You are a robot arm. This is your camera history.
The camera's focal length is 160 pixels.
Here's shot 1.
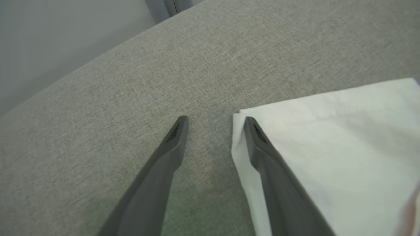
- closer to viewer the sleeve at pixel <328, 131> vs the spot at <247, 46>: the sleeve at pixel <328, 131>
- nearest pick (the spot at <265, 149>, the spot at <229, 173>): the spot at <265, 149>
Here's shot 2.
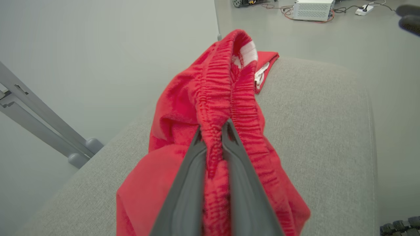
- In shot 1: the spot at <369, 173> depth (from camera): 9cm
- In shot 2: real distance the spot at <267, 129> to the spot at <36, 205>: 75cm
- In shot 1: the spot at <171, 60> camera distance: 13cm
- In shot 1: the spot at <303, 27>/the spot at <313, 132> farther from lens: the spot at <303, 27>
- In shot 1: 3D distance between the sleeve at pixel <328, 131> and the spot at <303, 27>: 9cm
